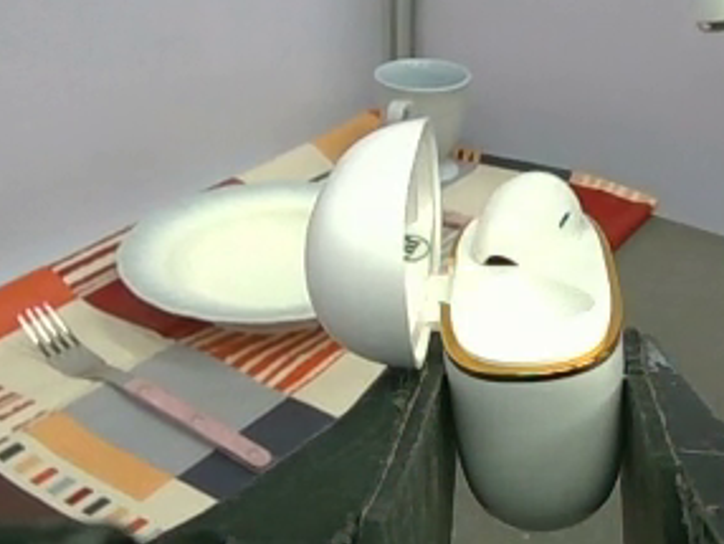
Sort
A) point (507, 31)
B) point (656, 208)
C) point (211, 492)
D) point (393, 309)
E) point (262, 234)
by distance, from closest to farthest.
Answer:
point (393, 309), point (211, 492), point (262, 234), point (656, 208), point (507, 31)

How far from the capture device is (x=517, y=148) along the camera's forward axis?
3.236 ft

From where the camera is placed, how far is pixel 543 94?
94.5cm

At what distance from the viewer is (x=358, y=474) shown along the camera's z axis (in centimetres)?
9.5

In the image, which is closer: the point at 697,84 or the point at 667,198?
the point at 697,84

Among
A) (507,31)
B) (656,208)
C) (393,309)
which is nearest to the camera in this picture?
(393,309)

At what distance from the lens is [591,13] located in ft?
2.87

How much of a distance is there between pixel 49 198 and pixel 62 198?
0.034ft

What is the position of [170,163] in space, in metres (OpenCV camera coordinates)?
(-0.158, -0.093, 0.875)

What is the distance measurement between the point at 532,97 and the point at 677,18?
6.91 inches

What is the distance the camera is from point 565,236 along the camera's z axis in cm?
13.3

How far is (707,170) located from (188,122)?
1.497ft

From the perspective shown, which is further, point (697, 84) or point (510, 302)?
point (697, 84)

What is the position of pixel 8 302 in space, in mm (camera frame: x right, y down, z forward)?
(-238, 20, 727)

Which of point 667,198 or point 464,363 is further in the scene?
point 667,198

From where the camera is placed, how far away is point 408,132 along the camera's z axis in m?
0.14

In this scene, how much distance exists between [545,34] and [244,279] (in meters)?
0.39

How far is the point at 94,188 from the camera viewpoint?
0.83 metres

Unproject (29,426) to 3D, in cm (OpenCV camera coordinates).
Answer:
(-19.0, 8.9, 61.9)

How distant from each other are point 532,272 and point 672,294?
24.99 inches

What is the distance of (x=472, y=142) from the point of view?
1021 millimetres

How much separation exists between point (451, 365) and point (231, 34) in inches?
31.43

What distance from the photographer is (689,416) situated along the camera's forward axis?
4.18 inches
